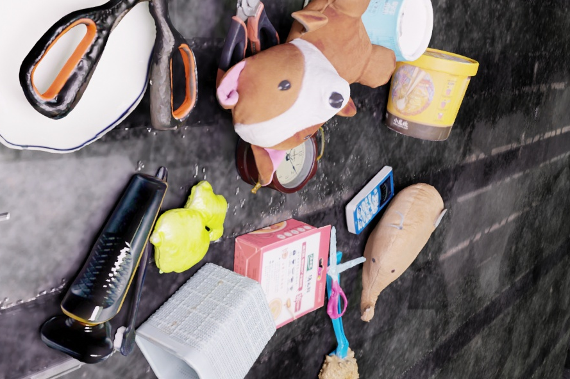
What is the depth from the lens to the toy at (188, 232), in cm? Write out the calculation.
Edge pixels: (155, 263), (223, 196)
Real size across the view: about 9.5 cm
Apparent size = sqrt((223 - 155)^2 + (263 - 196)^2) = 95 px
Focal length: about 590 px
Distance from the camera = focal length * real size / apparent size = 590 * 9.5 / 95 = 59.0 cm
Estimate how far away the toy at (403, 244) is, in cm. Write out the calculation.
Edge pixels: (441, 197), (361, 319)
Real size across the view: about 21.8 cm
Apparent size = sqrt((441 - 361)^2 + (319 - 197)^2) = 146 px
Distance from the camera = focal length * real size / apparent size = 590 * 21.8 / 146 = 88.1 cm
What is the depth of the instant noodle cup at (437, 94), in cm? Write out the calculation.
Edge pixels: (444, 50), (409, 136)
Real size across the view: about 13.1 cm
Apparent size = sqrt((444 - 409)^2 + (136 - 50)^2) = 93 px
Distance from the camera = focal length * real size / apparent size = 590 * 13.1 / 93 = 83.1 cm
